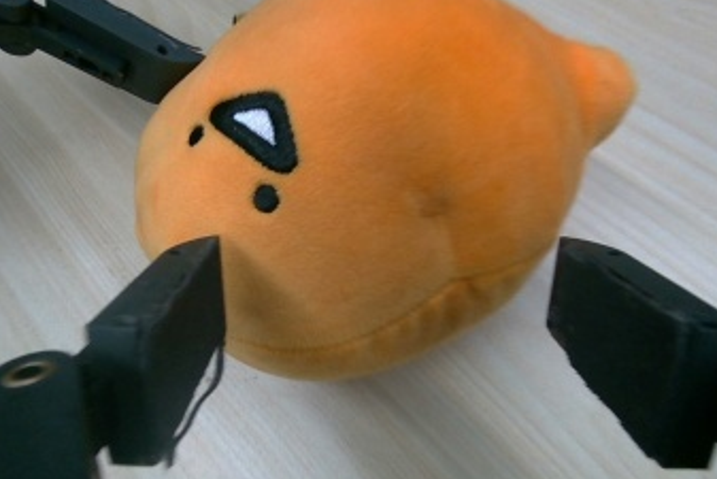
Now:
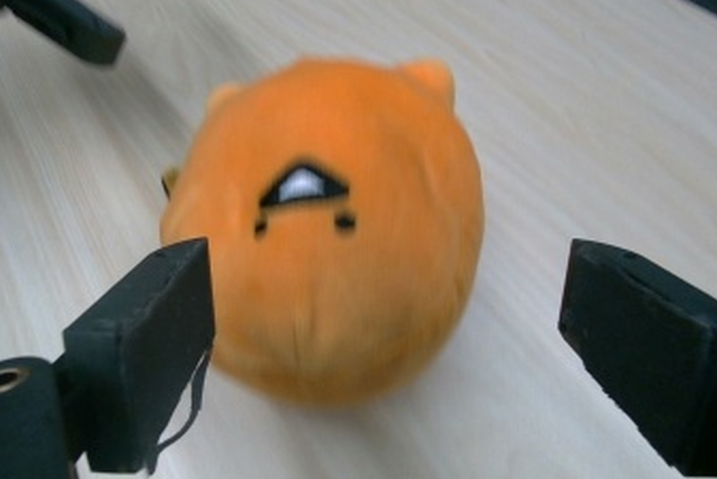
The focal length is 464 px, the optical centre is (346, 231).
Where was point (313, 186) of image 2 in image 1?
moved
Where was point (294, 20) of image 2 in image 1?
out of view
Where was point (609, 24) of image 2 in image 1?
out of view
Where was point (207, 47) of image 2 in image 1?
[188, 6]
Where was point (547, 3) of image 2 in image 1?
out of view
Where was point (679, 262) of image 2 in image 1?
out of view
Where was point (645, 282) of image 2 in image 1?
on the gripper
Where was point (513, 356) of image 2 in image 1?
hidden
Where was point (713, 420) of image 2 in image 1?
on the gripper
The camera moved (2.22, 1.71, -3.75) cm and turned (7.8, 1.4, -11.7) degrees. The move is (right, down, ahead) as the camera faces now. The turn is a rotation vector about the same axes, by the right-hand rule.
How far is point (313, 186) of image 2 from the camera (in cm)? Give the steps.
Same point in image 1: it moved, so can't triangulate
Depth ≈ 14.4 cm
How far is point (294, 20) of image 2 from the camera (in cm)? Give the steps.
Same point in image 1: out of view, so can't triangulate
Depth ≈ 33.8 cm
